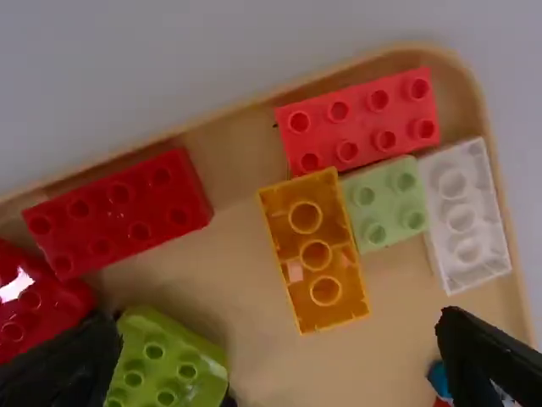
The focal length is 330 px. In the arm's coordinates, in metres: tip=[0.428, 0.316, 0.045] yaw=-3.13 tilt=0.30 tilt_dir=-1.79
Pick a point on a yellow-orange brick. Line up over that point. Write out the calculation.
Yellow-orange brick: pixel (315, 255)
Spot straight below the gripper: (270, 259)
Gap right in the picture ≈ 0.017 m
Gap up in the picture ≈ 0.008 m
Picture right, in the arm's axes = (cos(yaw), sin(yaw)) = (cos(-3.13), sin(-3.13)) = (-1.000, -0.012)
Picture up, in the arm's axes = (-sin(yaw), cos(yaw)) = (0.012, -1.000)
Move = gap right × picture right + gap up × picture up = 0.017 × (-1.000, -0.012) + 0.008 × (0.012, -1.000) = (-0.017, -0.008) m
Goal = tip + move = (0.428, 0.316) + (-0.017, -0.008) = (0.411, 0.308) m
Length of the move = √((-0.017)² + (-0.008)²) = 0.019 m
Lined up before the move (within 0.02 m)? 0.019 < 0.02, so yes
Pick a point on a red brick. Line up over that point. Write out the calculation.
Red brick: pixel (364, 119)
Spot straight below the gripper: (270, 259)
Gap right in the picture ≈ 0.038 m
Gap up in the picture ≈ 0.063 m
Picture right, in the arm's axes = (cos(yaw), sin(yaw)) = (cos(-3.13), sin(-3.13)) = (-1.000, -0.012)
Picture up, in the arm's axes = (-sin(yaw), cos(yaw)) = (0.012, -1.000)
Move = gap right × picture right + gap up × picture up = 0.038 × (-1.000, -0.012) + 0.063 × (0.012, -1.000) = (-0.037, -0.063) m
Goal = tip + move = (0.428, 0.316) + (-0.037, -0.063) = (0.391, 0.253) m
Length of the move = √((-0.037)² + (-0.063)²) = 0.073 m
Lined up before the move (within 0.02 m)? 0.073 ≥ 0.02, so no
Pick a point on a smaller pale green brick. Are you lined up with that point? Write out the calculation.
Smaller pale green brick: pixel (385, 204)
Spot straight below the gripper: (270, 259)
Gap right in the picture ≈ 0.046 m
Gap up in the picture ≈ 0.027 m
Picture right, in the arm's axes = (cos(yaw), sin(yaw)) = (cos(-3.13), sin(-3.13)) = (-1.000, -0.012)
Picture up, in the arm's axes = (-sin(yaw), cos(yaw)) = (0.012, -1.000)
Move = gap right × picture right + gap up × picture up = 0.046 × (-1.000, -0.012) + 0.027 × (0.012, -1.000) = (-0.046, -0.028) m
Goal = tip + move = (0.428, 0.316) + (-0.046, -0.028) = (0.382, 0.288) m
Length of the move = √((-0.046)² + (-0.028)²) = 0.054 m
Lined up (within 0.02 m)? 0.054 ≥ 0.02, so no
